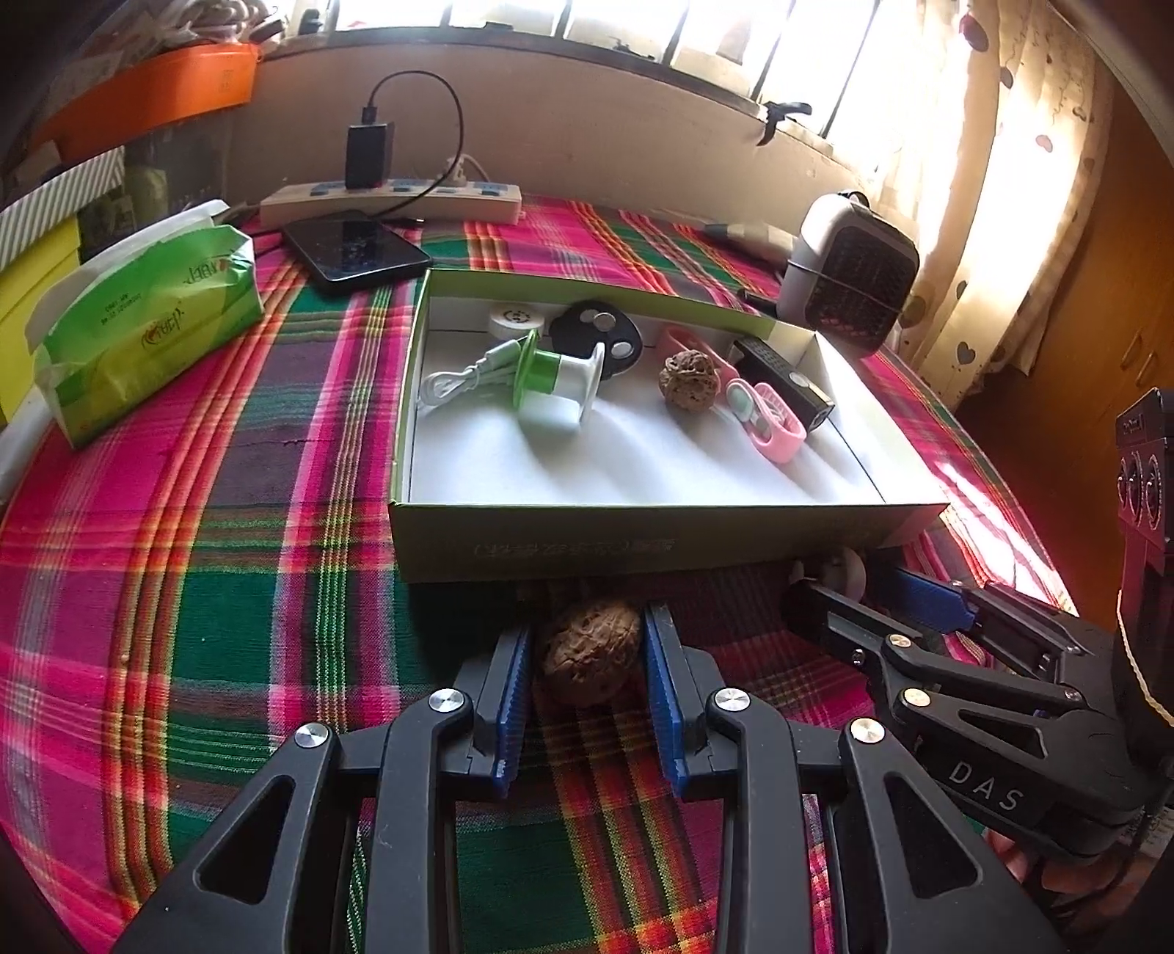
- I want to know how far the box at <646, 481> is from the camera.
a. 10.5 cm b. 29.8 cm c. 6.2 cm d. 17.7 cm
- d
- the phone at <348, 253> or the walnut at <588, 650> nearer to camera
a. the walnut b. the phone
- a
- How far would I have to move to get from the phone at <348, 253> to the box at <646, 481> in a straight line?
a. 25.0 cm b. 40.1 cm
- a
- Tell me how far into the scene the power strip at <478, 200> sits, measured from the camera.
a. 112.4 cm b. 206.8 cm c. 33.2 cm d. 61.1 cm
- c
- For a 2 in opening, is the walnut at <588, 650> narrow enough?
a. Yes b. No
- a
